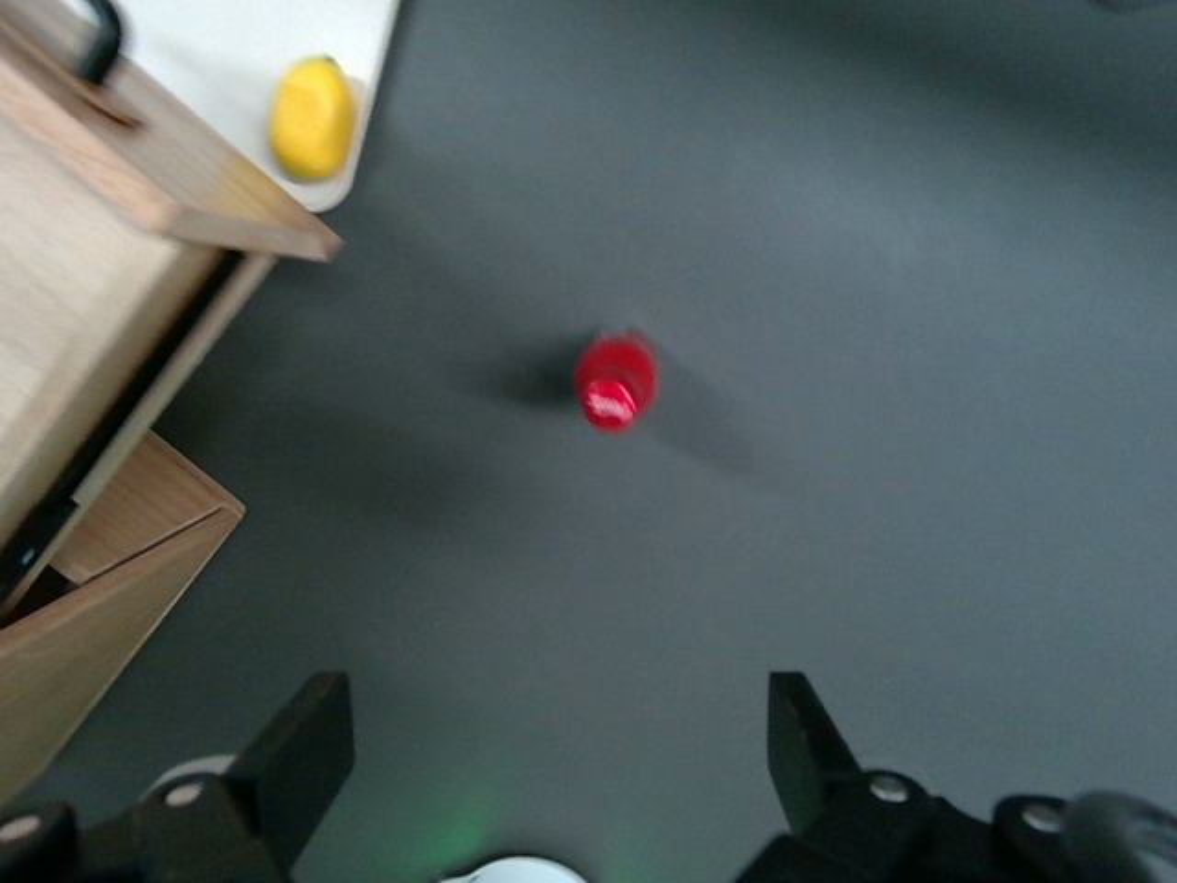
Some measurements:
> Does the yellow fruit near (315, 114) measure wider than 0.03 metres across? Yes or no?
yes
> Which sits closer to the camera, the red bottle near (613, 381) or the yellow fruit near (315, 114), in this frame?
the red bottle
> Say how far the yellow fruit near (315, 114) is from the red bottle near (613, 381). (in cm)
29.5 centimetres
